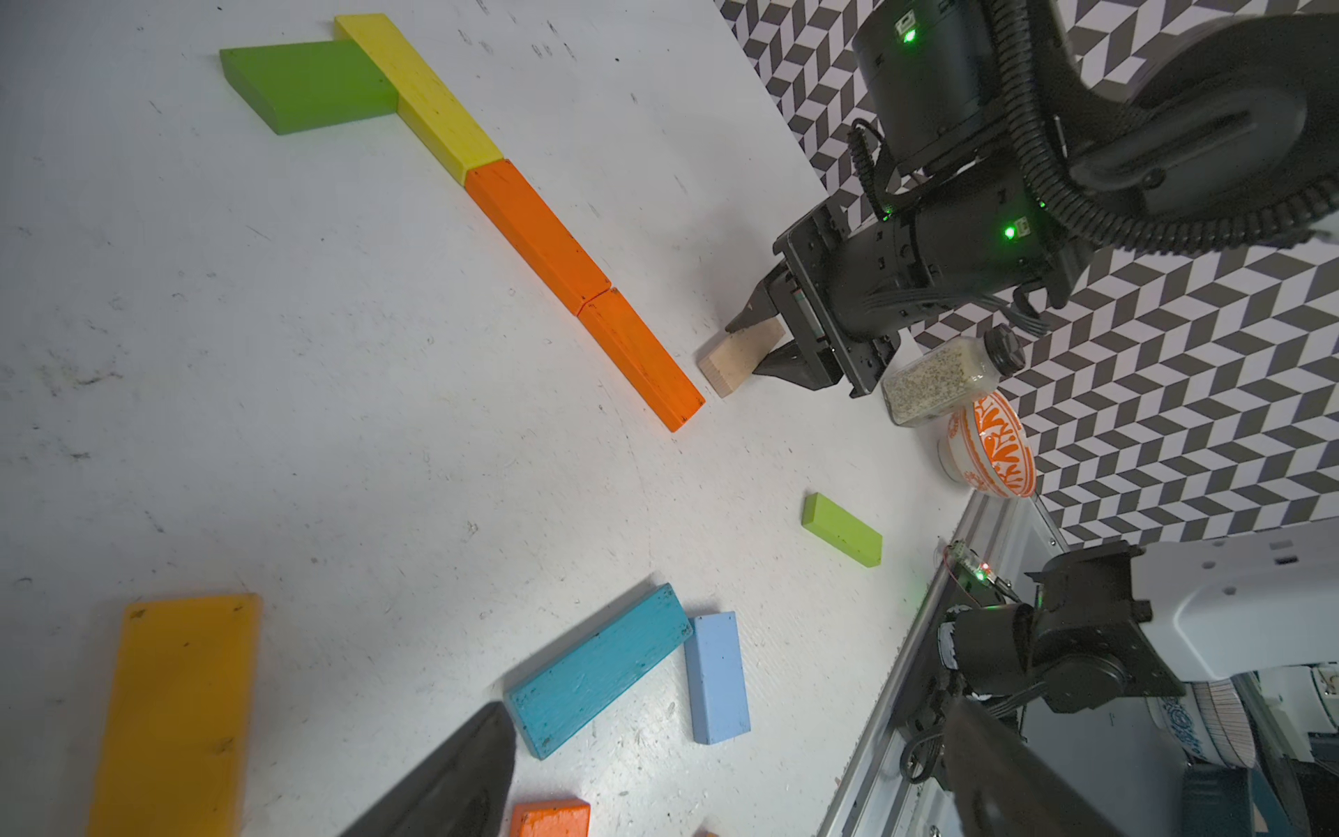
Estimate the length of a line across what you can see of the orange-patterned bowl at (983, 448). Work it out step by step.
Physical size ≈ 8.4 cm
Edges: (969, 407), (999, 495)
Size in pixels = √((999 − 969)² + (495 − 407)²) = 93 px
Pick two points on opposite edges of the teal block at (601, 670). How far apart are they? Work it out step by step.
Physical size ≈ 2.9 cm
Edges: (582, 642), (619, 695)
Size in pixels = √((619 − 582)² + (695 − 642)²) = 65 px
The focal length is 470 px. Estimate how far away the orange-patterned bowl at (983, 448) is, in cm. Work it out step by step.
Depth = focal length × physical size / size in pixels = 470 × 8.4 / 93 = 42.5 cm
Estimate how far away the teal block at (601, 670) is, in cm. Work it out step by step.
Depth = focal length × physical size / size in pixels = 470 × 2.9 / 65 = 21.0 cm
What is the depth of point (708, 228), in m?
0.397
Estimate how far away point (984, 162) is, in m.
0.200
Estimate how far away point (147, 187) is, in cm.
18.9
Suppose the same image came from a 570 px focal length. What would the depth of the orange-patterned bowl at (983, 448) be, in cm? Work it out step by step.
Depth = focal length × physical size / size in pixels = 570 × 8.4 / 93 = 51.5 cm
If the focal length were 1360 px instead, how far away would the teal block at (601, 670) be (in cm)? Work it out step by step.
Depth = focal length × physical size / size in pixels = 1360 × 2.9 / 65 = 60.7 cm
